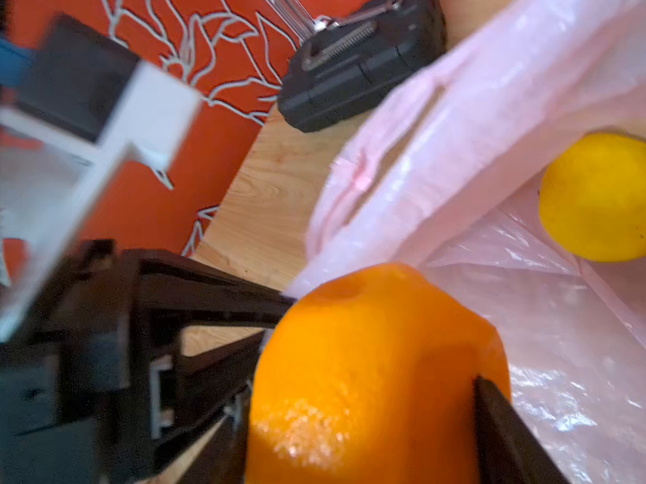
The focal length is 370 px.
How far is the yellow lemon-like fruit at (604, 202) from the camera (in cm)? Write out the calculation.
True size ≈ 7.6 cm
Opposite edges: (592, 261), (620, 134)
Size in pixels = √((620 - 592)² + (261 - 134)²) = 130 px
Distance from the camera = focal length · true size / size in pixels = 370 · 7.6 / 130 = 21.6 cm
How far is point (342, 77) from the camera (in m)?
0.463
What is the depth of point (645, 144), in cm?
21.6
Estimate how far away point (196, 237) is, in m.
0.668
